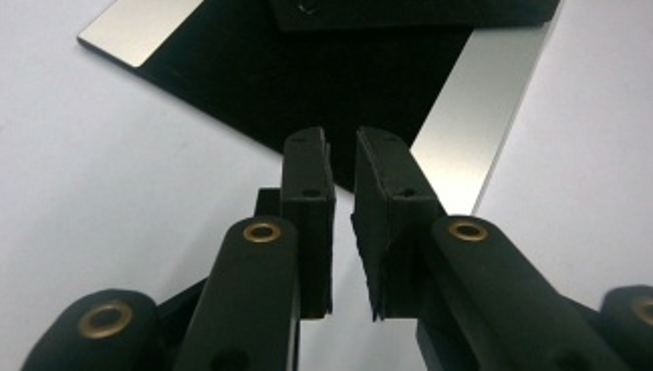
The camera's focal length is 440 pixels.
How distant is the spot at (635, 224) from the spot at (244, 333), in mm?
164 mm
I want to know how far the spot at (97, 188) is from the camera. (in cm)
14 cm
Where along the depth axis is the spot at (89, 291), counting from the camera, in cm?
13 cm
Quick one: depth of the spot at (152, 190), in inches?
6 in
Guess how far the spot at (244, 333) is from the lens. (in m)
0.06 m
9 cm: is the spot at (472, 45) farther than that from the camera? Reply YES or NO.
YES
